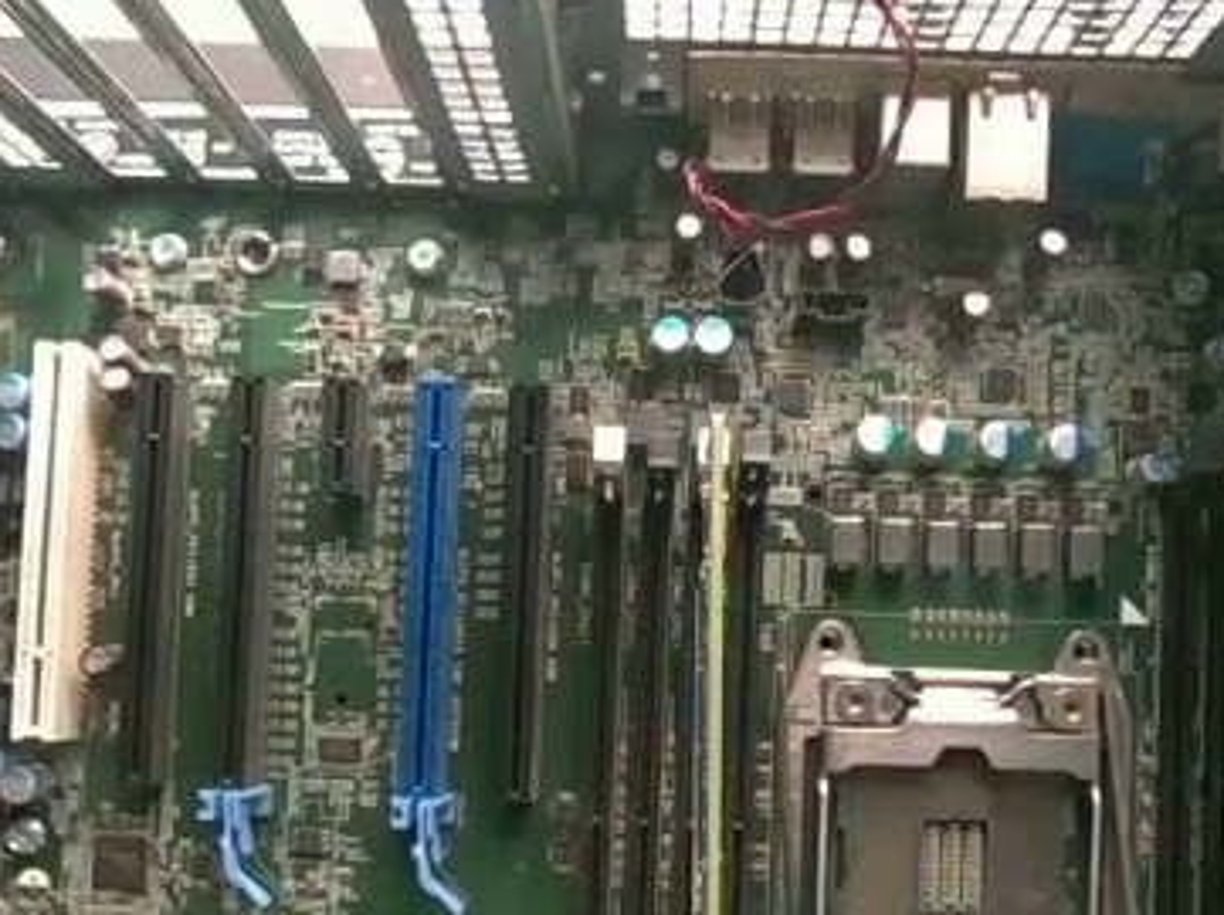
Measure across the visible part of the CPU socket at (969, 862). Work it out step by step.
Physical size ≈ 7.4 cm
Edge pixels: (778, 857), (1117, 866)
Size in the image = √((1117 - 778)² + (866 - 857)²) = 339 px
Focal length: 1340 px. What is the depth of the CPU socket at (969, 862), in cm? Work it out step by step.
Distance = focal length × physical size / size in the image = 1340 × 7.4 / 339 = 29.3 cm
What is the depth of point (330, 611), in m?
0.298
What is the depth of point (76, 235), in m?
0.302
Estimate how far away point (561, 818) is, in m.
0.294
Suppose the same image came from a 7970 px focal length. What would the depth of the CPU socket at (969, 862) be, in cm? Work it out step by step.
Distance = focal length × physical size / size in the image = 7970 × 7.4 / 339 = 174.0 cm
